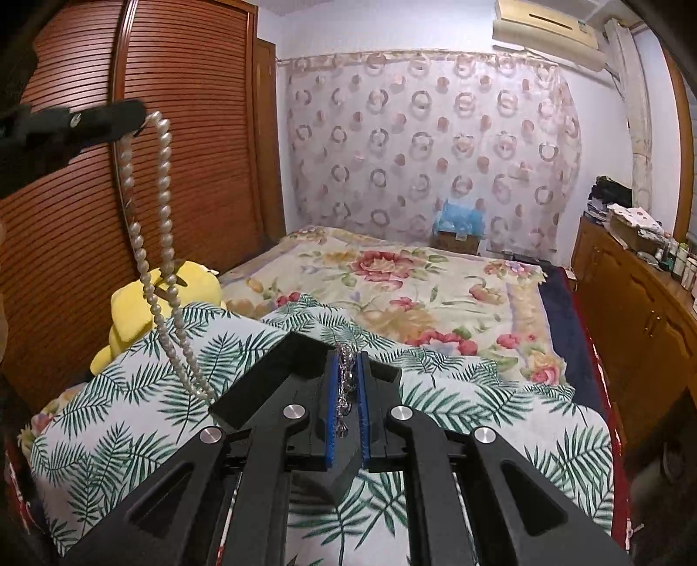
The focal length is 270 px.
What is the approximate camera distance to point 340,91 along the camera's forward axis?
65.09 inches

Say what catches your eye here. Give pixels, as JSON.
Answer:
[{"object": "leaf-print cover", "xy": [131, 418]}]

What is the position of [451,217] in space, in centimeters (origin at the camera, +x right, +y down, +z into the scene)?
(76.9, -56.1, 182.1)

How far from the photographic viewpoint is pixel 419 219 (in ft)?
6.483

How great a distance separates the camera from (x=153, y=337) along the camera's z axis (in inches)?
14.20

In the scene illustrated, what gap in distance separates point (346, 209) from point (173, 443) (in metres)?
2.130

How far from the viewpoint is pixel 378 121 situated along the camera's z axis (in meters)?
1.695

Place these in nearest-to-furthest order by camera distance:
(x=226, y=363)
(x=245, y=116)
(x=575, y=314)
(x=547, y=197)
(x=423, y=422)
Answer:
(x=423, y=422), (x=226, y=363), (x=575, y=314), (x=245, y=116), (x=547, y=197)

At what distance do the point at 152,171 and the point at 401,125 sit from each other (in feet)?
5.457

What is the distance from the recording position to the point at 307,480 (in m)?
0.154

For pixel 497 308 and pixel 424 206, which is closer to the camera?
pixel 497 308

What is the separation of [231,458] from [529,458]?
268 millimetres

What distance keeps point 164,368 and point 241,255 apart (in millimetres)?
1035

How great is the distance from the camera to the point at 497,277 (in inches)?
41.81

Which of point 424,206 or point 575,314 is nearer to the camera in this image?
point 575,314

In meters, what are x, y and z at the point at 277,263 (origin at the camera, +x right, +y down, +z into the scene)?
(-0.303, -0.132, 1.133)

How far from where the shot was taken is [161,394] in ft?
0.876

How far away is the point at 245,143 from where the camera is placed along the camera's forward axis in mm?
1084
